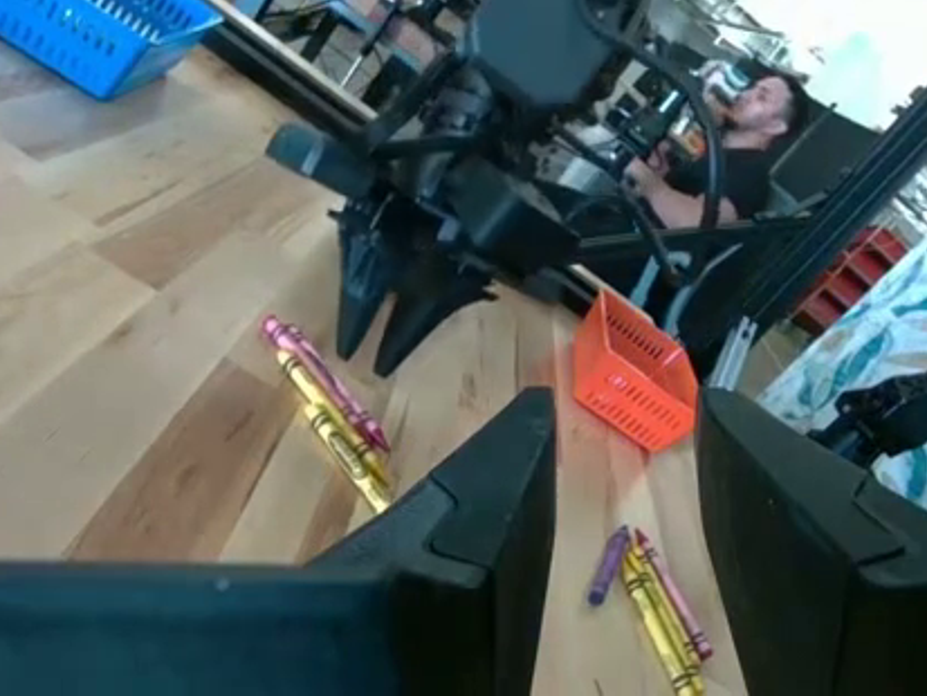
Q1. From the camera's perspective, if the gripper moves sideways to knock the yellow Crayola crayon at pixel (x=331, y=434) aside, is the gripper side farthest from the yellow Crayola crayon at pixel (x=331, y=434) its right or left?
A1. right

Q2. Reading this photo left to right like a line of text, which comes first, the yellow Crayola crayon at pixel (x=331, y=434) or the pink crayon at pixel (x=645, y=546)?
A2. the yellow Crayola crayon

